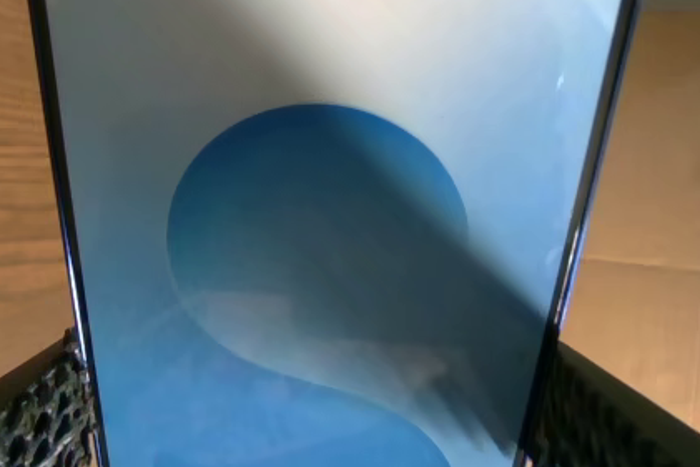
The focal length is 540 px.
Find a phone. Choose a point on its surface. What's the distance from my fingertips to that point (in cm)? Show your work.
Where the fingertips would meet: at (309, 369), depth ≈ 9.5 cm
Phone: at (331, 45), depth ≈ 7.0 cm
Forward = object depth - fingertip depth = 7.0 - 9.5 = -2.5 cm
Right of the fingertips ≈ 0.3 cm
Down from the fingertips ≈ -5.1 cm
Distance = sqrt(forward^2 + right^2 + down^2) = sqrt((-2.5)^2 + 0.3^2 + (-5.1)^2) = 5.7 cm
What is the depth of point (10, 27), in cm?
29.5
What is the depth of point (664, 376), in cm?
84.6
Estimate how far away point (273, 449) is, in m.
0.093
